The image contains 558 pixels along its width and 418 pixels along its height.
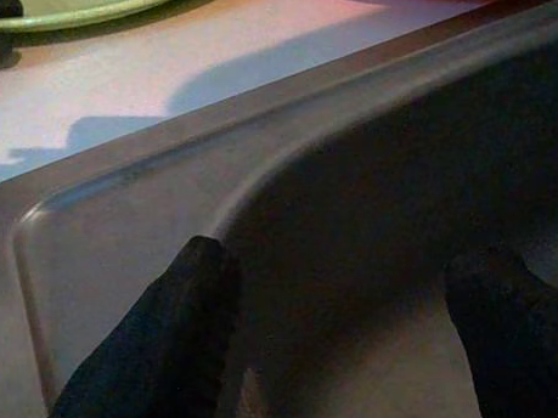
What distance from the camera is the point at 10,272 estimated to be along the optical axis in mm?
145

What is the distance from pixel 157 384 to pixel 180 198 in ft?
0.337

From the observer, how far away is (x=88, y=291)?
0.138m

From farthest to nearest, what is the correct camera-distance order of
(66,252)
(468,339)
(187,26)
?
(187,26), (66,252), (468,339)

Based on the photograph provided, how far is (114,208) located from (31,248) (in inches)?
1.05

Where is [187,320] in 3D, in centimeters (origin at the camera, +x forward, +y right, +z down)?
(7.3, -1.4, 1.7)

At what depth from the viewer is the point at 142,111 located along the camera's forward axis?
20.1cm

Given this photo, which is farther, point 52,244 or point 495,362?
point 52,244

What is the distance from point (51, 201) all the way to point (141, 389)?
12.0cm

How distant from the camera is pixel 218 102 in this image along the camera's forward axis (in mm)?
195

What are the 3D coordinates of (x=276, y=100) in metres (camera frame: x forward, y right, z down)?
(0.195, -0.001, -0.043)

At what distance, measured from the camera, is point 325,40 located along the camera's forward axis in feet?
0.752

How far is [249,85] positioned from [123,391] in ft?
0.538

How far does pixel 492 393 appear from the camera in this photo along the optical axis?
7.7cm

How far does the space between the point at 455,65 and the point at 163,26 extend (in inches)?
5.60

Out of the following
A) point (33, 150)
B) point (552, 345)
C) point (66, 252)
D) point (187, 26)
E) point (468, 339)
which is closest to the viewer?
point (552, 345)

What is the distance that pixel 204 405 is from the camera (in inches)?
2.89

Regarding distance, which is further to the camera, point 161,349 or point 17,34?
point 17,34

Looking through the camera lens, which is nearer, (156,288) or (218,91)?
(156,288)

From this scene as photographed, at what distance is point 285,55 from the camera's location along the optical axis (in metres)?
0.223

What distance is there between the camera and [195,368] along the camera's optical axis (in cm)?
7.1

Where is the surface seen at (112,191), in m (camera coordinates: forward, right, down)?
(0.166, -0.055, -0.006)

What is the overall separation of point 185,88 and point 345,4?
0.334 feet
